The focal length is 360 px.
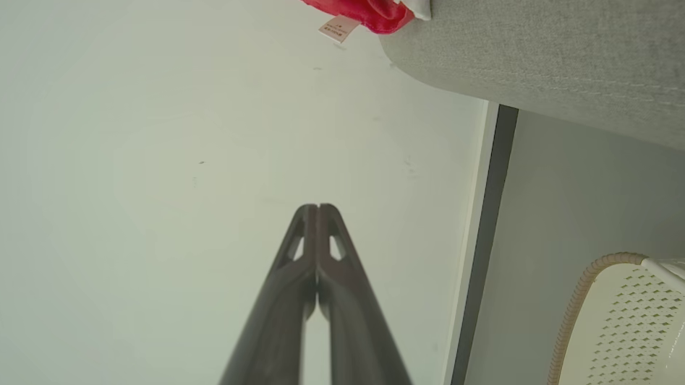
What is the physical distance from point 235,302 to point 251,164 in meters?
0.316

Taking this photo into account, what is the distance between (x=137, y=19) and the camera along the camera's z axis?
508mm

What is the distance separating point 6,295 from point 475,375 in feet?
3.471

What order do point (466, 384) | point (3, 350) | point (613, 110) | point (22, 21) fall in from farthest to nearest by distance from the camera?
1. point (466, 384)
2. point (3, 350)
3. point (22, 21)
4. point (613, 110)

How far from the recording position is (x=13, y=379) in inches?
28.58

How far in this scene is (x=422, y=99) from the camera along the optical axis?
621 millimetres

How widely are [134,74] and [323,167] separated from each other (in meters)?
0.338

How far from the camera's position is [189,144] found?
0.593m

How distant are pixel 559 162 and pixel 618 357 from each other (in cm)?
29.8

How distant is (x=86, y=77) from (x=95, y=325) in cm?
51.3

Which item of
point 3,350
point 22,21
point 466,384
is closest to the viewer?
point 22,21

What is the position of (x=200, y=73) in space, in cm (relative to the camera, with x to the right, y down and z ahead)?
(-22.5, -18.9, 55.2)

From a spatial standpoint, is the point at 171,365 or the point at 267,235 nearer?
the point at 267,235

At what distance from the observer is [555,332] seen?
0.608 m

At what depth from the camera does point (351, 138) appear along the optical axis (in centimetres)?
63.1

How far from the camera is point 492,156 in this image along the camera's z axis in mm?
674

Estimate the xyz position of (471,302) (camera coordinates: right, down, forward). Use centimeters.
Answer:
(30.5, 26.0, 82.5)

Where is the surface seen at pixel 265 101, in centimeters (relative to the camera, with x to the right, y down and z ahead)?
(-12.9, -15.2, 58.4)

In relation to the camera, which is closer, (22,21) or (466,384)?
(22,21)

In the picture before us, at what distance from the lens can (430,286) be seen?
797 millimetres

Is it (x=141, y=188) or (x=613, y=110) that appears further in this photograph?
(x=141, y=188)

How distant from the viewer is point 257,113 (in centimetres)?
58.9

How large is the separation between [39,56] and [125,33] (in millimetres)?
136
